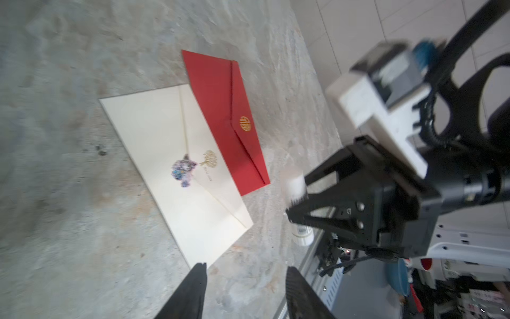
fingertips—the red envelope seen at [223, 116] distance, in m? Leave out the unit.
0.239
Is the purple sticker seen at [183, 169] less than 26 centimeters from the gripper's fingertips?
yes
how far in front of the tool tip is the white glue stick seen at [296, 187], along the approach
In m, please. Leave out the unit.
0.080
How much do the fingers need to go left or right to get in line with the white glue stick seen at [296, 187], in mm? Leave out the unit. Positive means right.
49
